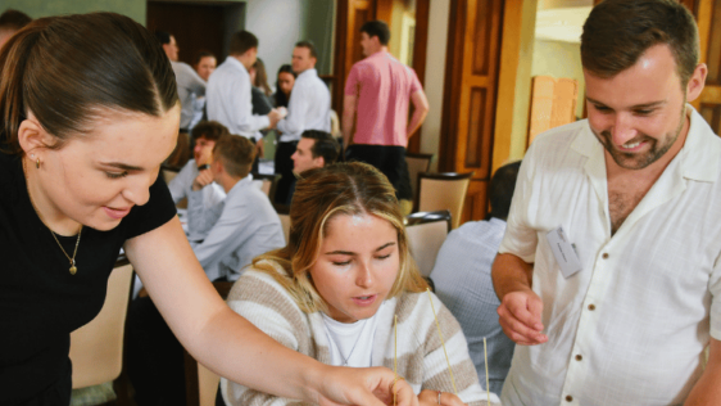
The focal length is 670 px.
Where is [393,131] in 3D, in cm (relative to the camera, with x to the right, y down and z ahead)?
(28, -62, 593)

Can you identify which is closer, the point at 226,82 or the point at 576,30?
the point at 226,82

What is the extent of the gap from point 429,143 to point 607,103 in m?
6.09

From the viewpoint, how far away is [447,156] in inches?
278

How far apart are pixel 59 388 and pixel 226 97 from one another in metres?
4.93

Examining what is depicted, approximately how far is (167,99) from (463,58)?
239 inches

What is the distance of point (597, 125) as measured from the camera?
1.41 m

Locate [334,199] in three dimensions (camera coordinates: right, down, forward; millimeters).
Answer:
(-67, -8, 1681)

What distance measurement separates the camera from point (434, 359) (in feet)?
5.22

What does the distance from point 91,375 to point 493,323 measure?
4.84ft

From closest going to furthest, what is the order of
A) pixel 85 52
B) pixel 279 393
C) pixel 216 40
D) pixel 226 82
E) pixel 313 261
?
pixel 85 52 < pixel 279 393 < pixel 313 261 < pixel 226 82 < pixel 216 40

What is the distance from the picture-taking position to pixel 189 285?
1.23 meters

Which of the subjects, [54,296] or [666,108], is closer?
[54,296]

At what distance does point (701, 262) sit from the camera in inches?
54.4

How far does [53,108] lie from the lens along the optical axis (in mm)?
916

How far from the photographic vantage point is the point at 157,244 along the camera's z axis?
3.97 feet

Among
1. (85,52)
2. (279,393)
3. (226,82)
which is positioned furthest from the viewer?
(226,82)

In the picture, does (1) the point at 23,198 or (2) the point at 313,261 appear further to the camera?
(2) the point at 313,261

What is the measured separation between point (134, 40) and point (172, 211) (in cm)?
39

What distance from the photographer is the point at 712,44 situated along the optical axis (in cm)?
442

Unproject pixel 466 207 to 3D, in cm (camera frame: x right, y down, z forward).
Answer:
(108, 5, 699)

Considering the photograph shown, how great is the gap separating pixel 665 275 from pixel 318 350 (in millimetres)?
760

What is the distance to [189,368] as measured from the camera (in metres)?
1.79
